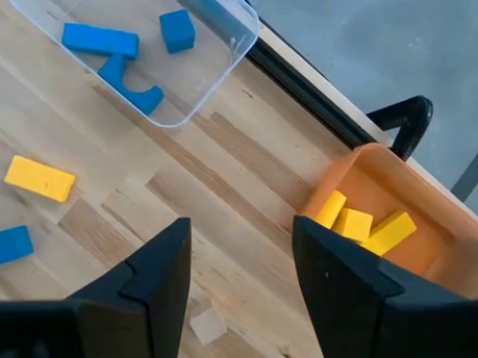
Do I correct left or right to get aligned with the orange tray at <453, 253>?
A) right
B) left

A)

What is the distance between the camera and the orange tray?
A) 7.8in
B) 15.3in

B)

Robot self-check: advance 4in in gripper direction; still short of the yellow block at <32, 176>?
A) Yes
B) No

A)

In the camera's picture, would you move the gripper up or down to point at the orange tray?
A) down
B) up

A)

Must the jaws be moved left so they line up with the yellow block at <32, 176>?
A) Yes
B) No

A)

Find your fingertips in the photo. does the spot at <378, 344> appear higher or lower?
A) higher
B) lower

B)

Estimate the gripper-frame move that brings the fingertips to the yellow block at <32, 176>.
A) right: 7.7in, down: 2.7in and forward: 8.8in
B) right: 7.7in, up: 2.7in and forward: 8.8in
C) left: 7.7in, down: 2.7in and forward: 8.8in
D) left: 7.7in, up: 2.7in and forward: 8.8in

C)

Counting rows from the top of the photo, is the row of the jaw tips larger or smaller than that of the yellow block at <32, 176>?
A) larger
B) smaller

A)

